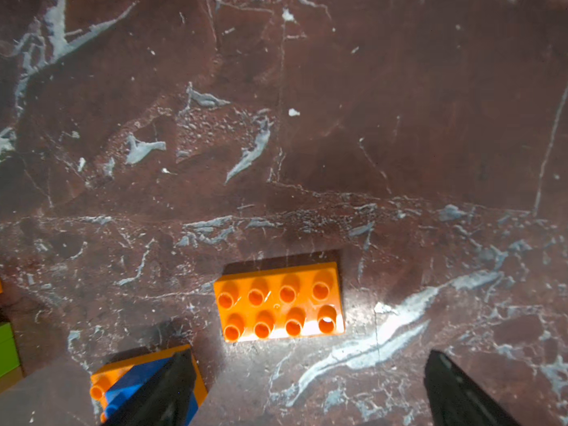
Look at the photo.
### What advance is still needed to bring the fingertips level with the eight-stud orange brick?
41 millimetres more.

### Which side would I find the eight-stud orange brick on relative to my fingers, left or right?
I'm going with left.

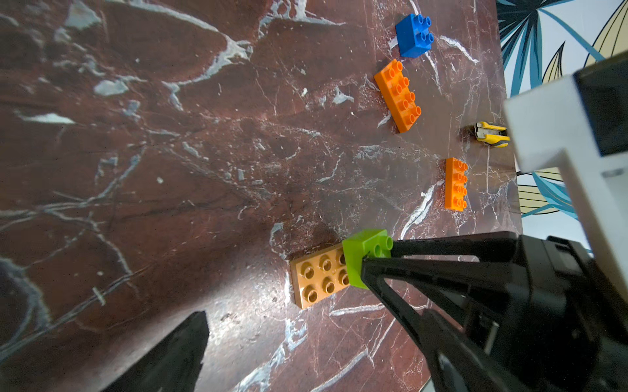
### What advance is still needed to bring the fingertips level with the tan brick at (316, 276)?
57 millimetres more.

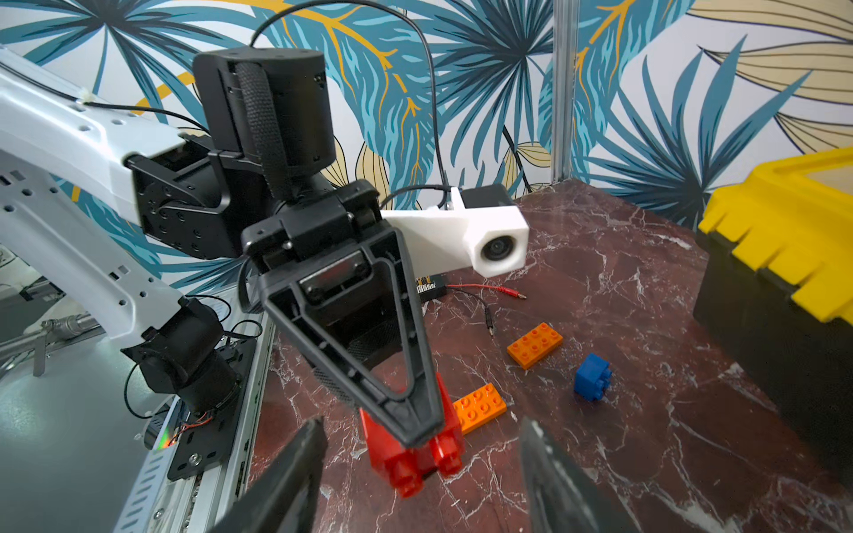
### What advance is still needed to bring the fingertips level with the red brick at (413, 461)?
9 millimetres more.

